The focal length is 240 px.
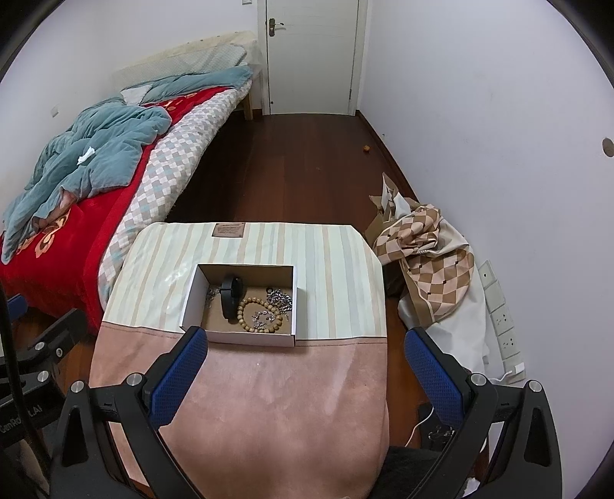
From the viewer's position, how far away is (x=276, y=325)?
39.5cm

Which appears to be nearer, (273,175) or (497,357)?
(497,357)

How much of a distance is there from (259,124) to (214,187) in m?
0.991

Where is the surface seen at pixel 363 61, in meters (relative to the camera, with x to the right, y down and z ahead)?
(0.537, -1.834, 1.552)

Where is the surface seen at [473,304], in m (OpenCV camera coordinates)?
(0.592, 0.152, 0.672)

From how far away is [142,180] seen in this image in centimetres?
61.1

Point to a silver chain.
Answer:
(281, 296)

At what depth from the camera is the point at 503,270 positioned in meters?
0.584

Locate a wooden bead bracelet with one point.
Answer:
(254, 316)

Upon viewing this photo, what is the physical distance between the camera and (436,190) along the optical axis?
0.982 metres

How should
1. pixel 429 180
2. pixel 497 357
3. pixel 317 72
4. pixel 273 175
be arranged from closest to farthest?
pixel 497 357 → pixel 429 180 → pixel 273 175 → pixel 317 72

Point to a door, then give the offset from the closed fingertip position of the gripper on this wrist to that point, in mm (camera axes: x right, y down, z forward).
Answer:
(312, 57), offset (65, -1868, 1409)

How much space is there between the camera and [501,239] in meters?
0.590

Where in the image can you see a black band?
(230, 296)

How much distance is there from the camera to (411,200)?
3.329ft

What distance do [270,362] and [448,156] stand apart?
1041 millimetres

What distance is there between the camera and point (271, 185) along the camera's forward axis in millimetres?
1334

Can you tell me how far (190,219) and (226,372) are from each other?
104.2 cm

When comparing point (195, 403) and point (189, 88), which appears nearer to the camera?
point (195, 403)

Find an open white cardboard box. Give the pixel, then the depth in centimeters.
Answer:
(192,298), 36.4 centimeters

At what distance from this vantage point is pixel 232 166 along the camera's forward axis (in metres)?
1.464

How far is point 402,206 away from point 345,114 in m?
1.706
